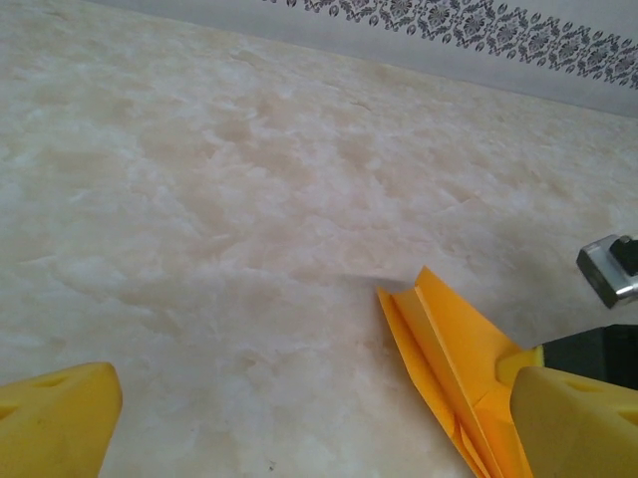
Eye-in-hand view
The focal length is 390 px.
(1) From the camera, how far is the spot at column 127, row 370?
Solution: 9.9 in
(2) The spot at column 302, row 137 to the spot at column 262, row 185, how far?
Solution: 3.5 in
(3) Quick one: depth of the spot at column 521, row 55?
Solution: 24.3 in
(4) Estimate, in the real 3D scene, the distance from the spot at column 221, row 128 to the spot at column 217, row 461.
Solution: 11.9 in
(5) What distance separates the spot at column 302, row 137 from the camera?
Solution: 16.8 in
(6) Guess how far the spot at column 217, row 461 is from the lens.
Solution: 9.2 in
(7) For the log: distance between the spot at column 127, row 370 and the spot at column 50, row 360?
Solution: 1.8 in
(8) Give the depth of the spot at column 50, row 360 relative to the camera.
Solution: 9.5 in
